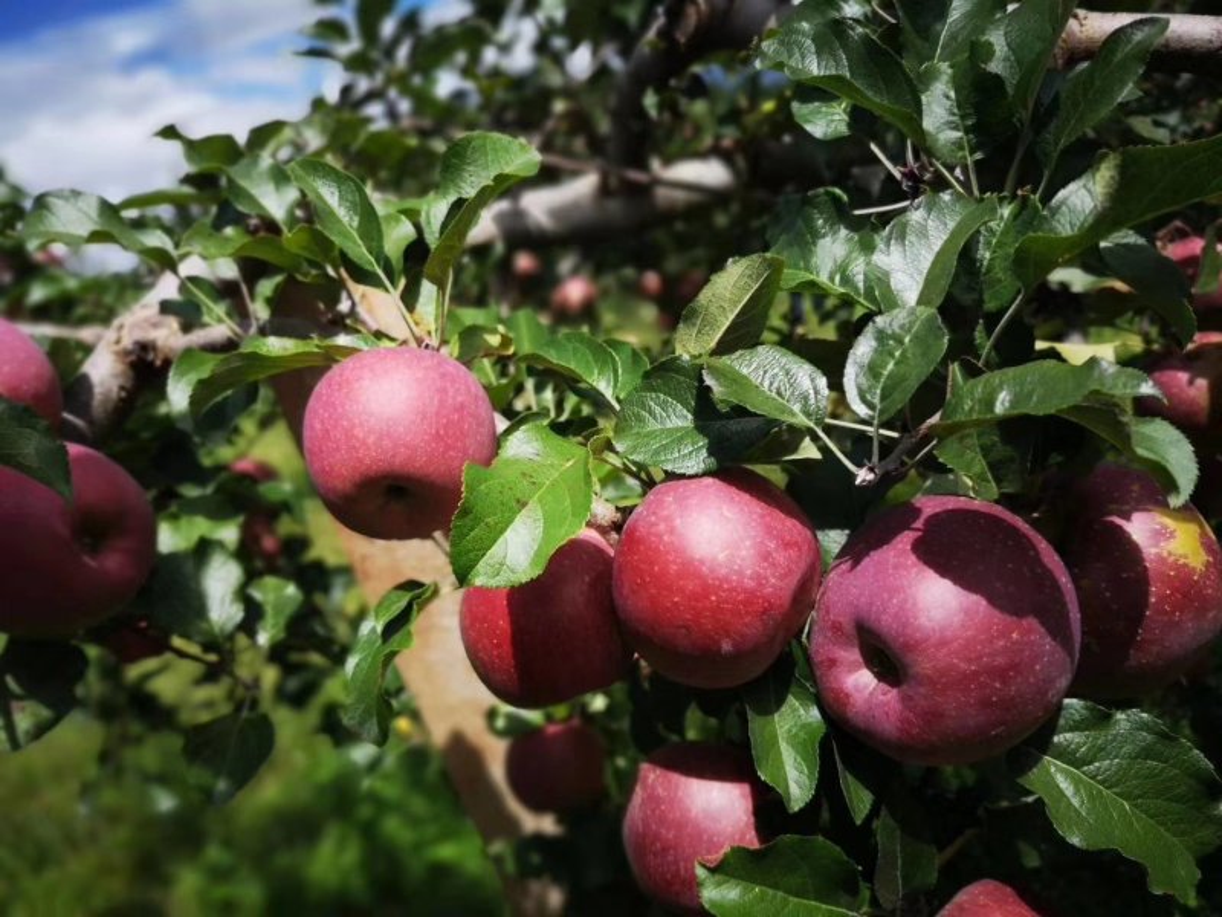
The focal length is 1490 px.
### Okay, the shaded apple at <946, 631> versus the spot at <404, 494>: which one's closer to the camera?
shaded apple at <946, 631>

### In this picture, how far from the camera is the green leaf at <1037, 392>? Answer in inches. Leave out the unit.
16.0

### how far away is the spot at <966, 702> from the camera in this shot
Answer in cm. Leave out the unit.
44.9

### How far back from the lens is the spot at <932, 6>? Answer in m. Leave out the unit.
0.541

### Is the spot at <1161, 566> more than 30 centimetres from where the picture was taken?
Yep.

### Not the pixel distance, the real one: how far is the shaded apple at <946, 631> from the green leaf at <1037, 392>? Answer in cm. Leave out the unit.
8.3

